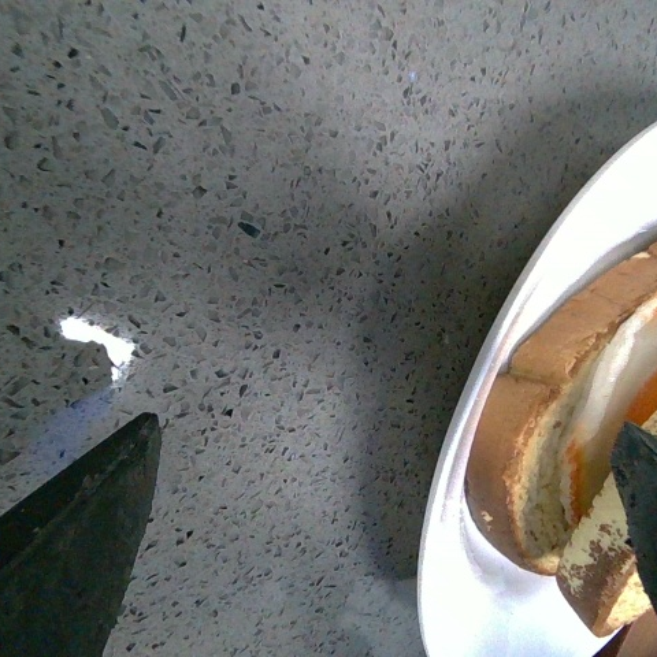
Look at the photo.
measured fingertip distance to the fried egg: 11.6 centimeters
